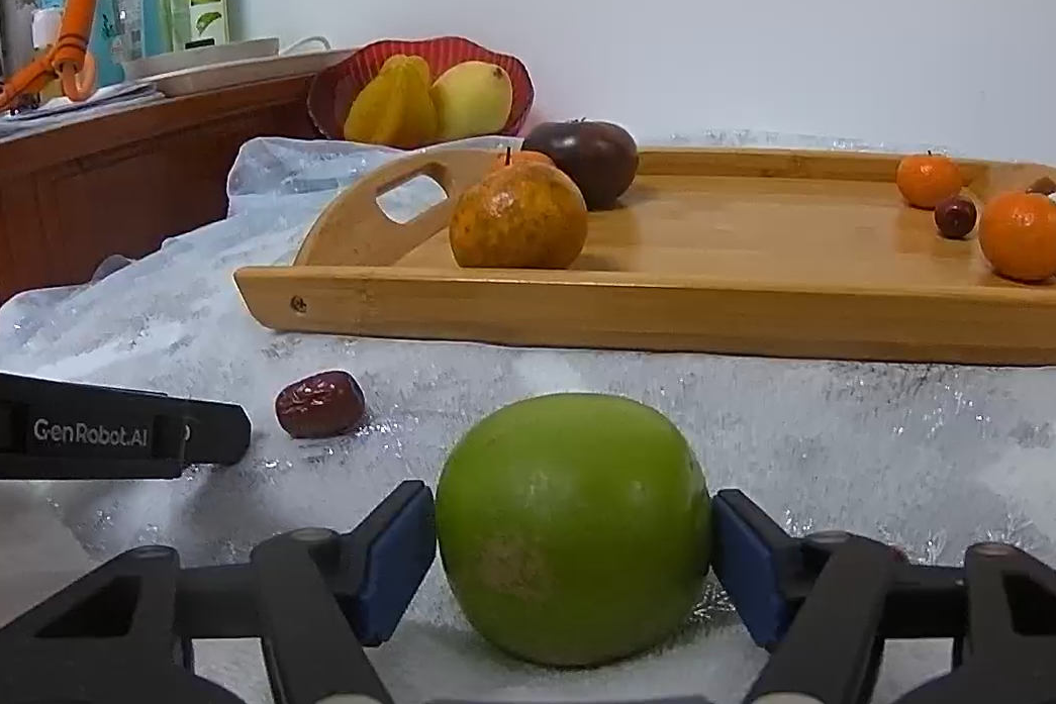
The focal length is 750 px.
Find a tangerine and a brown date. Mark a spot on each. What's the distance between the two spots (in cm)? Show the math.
Tangerine: pixel (1026, 235), depth ≈ 26.5 cm
Brown date: pixel (324, 404), depth ≈ 22.4 cm
Gap in the image plane ≈ 26.8 cm
Depth gap = 26.5 − 22.4 = 4.1 cm
Total distance = √(gap in the image plane² + depth gap²) = √(26.8² + 4.1²) = 27.1 cm
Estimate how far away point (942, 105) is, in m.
0.700
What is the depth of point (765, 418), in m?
0.219
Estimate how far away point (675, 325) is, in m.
0.251
